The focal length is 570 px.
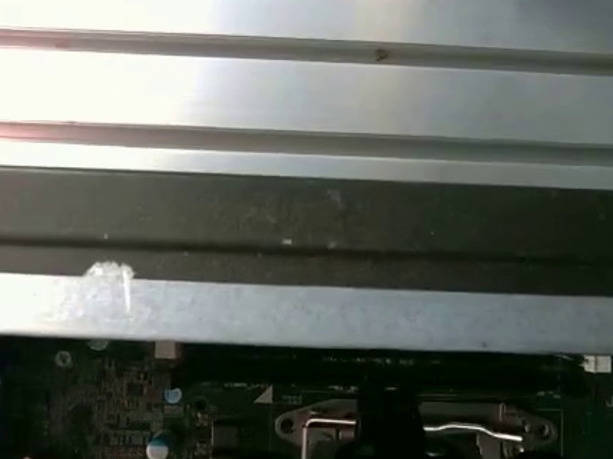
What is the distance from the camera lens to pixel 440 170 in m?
0.228

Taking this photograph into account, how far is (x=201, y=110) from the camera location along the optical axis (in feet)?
0.772

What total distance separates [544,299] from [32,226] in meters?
0.058

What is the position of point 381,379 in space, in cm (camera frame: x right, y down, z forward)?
(2.8, 5.5, 21.0)

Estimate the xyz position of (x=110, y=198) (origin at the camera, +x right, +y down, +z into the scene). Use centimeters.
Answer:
(-2.2, -0.4, 6.5)

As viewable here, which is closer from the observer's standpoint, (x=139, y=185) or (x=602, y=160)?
(x=139, y=185)

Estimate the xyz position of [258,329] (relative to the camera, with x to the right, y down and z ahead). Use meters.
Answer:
(-0.005, 0.011, 0.064)

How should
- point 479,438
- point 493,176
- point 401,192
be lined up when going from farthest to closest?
1. point 493,176
2. point 479,438
3. point 401,192

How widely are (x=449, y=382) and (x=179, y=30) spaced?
178mm

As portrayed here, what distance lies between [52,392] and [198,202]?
7.15 inches

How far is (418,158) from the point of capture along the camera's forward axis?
0.230 meters

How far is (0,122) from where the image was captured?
0.772 ft

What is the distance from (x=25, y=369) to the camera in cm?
21.6

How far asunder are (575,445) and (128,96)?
0.221m

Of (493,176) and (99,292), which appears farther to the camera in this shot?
(493,176)

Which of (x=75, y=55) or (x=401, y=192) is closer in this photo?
(x=401, y=192)

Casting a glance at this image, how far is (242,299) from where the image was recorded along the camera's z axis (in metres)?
0.064

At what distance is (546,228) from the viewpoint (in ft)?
0.204

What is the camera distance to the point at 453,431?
206 millimetres

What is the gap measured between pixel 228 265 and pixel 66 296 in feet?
0.059

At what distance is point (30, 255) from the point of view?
6.5cm

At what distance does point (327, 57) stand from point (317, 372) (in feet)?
0.426

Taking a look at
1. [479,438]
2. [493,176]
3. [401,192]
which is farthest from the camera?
[493,176]
